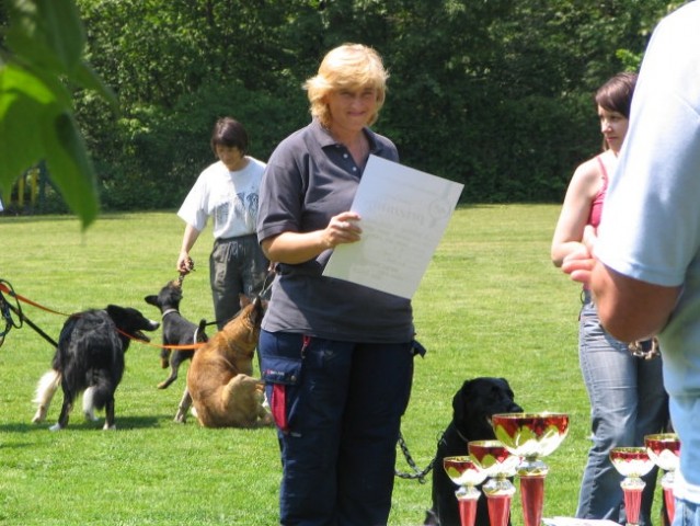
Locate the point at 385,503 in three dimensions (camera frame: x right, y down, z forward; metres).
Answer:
(0.12, 0.80, 8.23)

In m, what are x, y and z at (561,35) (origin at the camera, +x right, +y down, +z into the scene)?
(6.79, -7.30, 79.57)

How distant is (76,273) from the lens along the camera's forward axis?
1380 inches

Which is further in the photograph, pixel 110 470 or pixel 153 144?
pixel 153 144

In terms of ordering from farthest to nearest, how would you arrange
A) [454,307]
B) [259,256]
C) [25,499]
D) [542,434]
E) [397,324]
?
[454,307] > [259,256] > [25,499] > [397,324] > [542,434]

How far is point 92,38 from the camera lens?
2.34m

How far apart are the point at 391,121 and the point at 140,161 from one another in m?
8.48

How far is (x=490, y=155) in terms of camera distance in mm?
76868

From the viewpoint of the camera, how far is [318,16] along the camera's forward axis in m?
75.7

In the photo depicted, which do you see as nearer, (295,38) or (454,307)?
(454,307)

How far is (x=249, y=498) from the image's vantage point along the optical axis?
11961mm

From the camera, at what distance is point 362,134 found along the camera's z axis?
7.99 meters

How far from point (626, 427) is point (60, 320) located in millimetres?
18302

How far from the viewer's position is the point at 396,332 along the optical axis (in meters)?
7.81

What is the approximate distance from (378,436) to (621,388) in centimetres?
124

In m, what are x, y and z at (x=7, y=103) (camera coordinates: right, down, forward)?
(-0.27, -0.12, 1.94)

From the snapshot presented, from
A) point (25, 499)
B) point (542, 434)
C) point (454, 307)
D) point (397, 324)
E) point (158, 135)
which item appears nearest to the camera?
point (542, 434)

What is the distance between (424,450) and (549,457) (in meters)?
0.83

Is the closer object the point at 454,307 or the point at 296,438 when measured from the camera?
the point at 296,438

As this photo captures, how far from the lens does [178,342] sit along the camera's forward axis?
18.9 metres

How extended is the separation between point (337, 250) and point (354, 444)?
95 cm

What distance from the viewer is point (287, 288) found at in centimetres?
784

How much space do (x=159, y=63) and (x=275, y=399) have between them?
235ft
